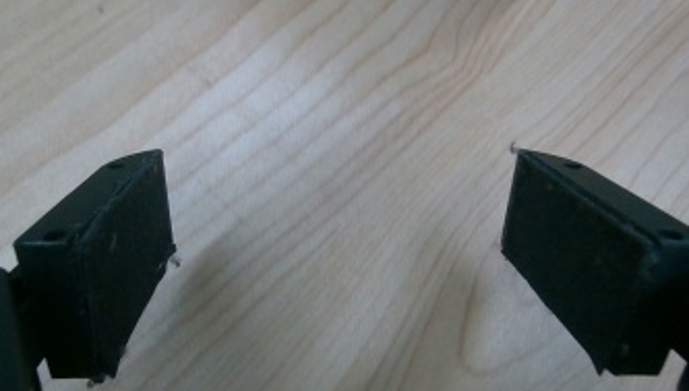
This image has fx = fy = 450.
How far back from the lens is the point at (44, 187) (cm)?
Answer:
11.3cm
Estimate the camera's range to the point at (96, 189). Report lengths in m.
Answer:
0.076m
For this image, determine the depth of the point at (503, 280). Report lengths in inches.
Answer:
4.5in
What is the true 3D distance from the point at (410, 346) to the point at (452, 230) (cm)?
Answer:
3.1cm
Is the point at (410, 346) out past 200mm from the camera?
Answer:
no
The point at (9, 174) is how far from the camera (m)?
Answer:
0.113m
